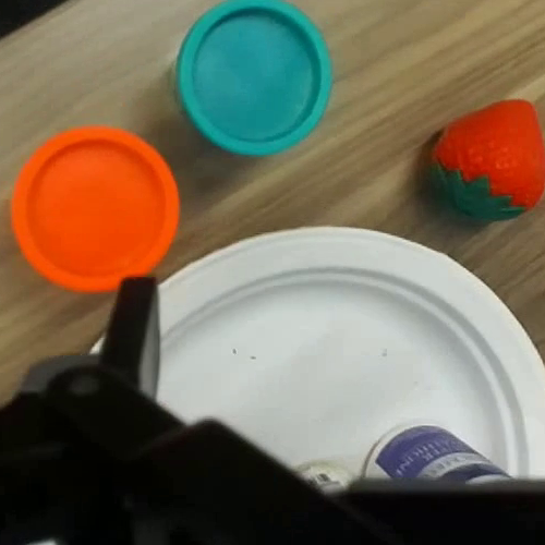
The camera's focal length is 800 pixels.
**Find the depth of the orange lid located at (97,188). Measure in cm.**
approx. 24.9 cm

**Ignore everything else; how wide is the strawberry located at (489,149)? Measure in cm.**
approx. 4.2 cm

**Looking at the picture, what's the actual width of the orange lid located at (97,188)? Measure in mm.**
approx. 50 mm

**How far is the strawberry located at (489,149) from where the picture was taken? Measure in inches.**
approx. 11.6 in

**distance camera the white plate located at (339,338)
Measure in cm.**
approx. 32.7 cm

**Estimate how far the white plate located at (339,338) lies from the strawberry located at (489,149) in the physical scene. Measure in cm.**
approx. 9.6 cm

